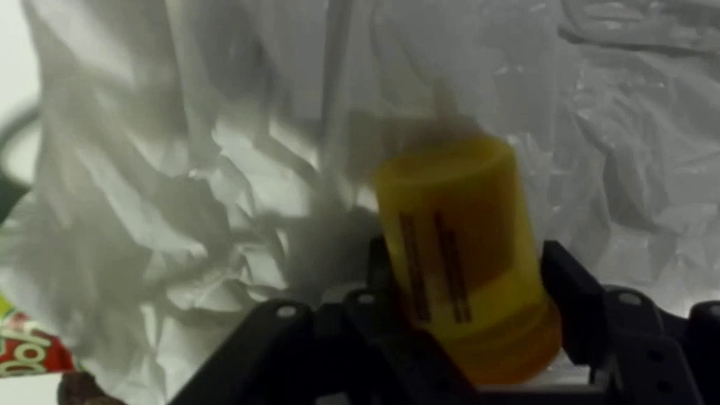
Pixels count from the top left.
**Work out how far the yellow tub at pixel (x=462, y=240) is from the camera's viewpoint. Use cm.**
12.3 centimeters

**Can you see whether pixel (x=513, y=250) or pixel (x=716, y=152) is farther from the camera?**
pixel (x=716, y=152)

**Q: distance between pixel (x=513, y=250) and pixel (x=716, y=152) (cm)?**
8.2 centimeters

